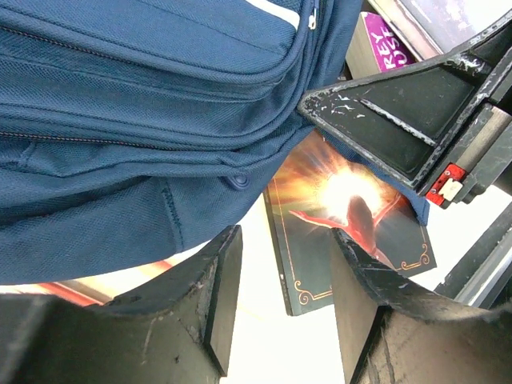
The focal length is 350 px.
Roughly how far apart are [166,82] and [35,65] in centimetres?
4.8

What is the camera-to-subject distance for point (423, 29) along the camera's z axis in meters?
0.271

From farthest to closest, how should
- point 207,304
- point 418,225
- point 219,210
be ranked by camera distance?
point 418,225, point 219,210, point 207,304

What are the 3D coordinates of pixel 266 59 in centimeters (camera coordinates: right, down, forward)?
(0.6, -6.5, 17.0)

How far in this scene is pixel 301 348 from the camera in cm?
23.6

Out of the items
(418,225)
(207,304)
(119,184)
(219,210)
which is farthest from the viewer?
(418,225)

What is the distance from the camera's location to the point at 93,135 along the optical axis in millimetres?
150

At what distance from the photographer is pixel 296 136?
20.2 cm

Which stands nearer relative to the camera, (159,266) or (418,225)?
(159,266)

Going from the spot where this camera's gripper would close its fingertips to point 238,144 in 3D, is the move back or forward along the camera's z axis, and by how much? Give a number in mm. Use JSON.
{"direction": "forward", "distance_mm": 30}

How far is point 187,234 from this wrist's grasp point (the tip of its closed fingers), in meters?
0.060

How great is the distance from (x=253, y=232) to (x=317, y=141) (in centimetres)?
8.9

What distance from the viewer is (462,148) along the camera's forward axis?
143 millimetres

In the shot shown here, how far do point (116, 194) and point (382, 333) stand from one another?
0.461ft

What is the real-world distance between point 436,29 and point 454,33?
27 millimetres

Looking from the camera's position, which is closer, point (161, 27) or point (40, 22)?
point (40, 22)

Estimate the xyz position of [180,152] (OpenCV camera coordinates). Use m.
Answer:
(-0.035, -0.019, 0.168)

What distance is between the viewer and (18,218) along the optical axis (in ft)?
0.498

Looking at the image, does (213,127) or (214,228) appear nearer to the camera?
(213,127)

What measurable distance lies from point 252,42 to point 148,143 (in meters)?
0.069

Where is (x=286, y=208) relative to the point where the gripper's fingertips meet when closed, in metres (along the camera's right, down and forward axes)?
(0.011, -0.007, 0.099)

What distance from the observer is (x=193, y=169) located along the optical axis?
0.558 ft

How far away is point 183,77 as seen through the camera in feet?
0.507

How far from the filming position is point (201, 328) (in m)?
0.081

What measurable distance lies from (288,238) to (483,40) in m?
0.162

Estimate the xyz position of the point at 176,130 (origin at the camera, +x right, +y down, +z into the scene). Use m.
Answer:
(-0.036, -0.028, 0.161)

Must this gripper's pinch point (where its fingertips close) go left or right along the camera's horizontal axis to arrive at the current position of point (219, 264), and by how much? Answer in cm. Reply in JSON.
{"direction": "left", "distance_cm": 2.2}
